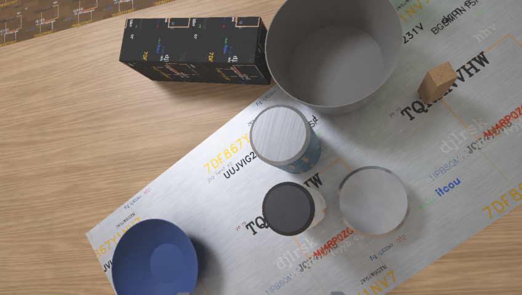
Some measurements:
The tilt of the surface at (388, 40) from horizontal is 81°.
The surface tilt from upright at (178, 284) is 53°.
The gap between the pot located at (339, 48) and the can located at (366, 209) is 72 mm.
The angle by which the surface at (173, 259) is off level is 0°.
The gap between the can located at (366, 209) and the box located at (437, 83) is 98 mm.
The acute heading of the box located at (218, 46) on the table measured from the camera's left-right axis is 7°.
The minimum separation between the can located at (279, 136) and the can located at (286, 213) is 18 mm.
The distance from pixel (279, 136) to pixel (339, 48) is 192 mm.
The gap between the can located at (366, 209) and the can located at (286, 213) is 15 mm.
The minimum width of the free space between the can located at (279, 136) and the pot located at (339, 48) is 13 mm.
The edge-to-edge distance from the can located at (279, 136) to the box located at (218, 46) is 70 mm.
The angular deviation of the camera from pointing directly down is 17°.
